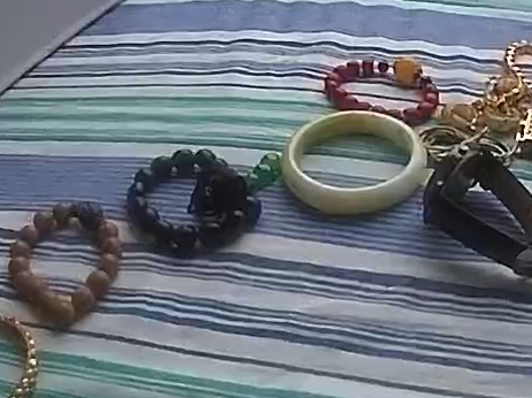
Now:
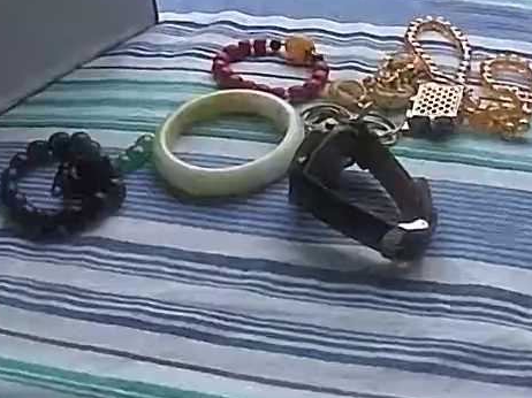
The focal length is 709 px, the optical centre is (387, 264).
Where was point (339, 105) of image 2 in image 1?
[452, 127]
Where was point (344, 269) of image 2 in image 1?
[480, 285]
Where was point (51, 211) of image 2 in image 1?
[188, 227]
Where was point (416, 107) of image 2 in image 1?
[526, 131]
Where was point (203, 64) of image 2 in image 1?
[314, 85]
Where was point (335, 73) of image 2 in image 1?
[444, 95]
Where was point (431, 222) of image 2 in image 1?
out of view
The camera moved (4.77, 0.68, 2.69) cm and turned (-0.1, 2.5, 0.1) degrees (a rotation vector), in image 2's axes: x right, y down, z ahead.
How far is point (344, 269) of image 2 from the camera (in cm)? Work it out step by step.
In image 1: (480, 285)
Lens distortion: small
Corrected for the turn = (480, 285) rotated by (0.1, -2.5, -0.1) degrees = (449, 284)
Shift in x = 449 - 344 = 105 px
Pixels from centre = 449 - 387 = 62 px
Depth = (focal length × move right - pixels from centre × move ahead) / shift = (709 × 4.77 - 62 × 2.69) / 105 = (3381.93 - 166.78) / 105 = 3215.15 / 105 = 30.6 cm
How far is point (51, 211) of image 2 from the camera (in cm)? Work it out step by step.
In image 1: (188, 227)
Lens distortion: too large to triangulate
Depth ≈ 32.6 cm
